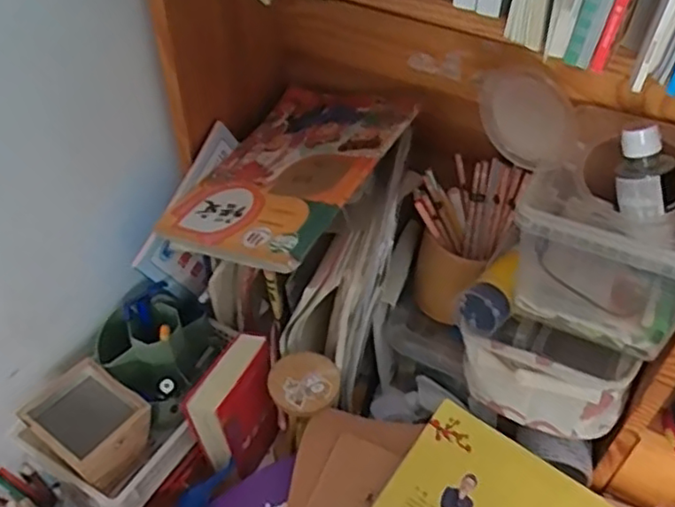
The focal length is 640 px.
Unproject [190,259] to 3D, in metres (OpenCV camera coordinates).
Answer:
(-0.163, 0.006, 0.715)

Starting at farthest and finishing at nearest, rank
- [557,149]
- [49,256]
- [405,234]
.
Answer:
[405,234], [49,256], [557,149]

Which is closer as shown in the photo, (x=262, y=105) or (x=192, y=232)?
(x=192, y=232)

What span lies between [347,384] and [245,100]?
1.117 ft

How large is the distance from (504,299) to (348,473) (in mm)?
241

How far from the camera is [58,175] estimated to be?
0.627 m

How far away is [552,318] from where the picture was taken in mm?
571

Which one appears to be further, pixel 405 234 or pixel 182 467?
pixel 405 234

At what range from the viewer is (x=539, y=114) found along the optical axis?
560 mm

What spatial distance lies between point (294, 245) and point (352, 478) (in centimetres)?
25.8

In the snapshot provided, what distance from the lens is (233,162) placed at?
27.91 inches

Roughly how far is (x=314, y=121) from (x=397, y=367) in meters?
0.322

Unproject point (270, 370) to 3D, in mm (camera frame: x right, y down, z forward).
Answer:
(-70, 121, 671)

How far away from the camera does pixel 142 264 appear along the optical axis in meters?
0.665

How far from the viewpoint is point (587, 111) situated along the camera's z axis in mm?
610

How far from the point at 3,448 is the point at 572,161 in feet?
2.009

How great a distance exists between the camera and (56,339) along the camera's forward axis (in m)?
0.651

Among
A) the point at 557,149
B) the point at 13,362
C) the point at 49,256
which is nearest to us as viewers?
the point at 557,149

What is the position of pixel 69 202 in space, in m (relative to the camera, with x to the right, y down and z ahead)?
(-0.277, -0.053, 0.666)

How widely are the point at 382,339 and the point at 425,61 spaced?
1.044 feet

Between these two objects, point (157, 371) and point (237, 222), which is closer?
point (237, 222)

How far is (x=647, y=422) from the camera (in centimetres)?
60.0

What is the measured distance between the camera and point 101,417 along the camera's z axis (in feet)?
2.261
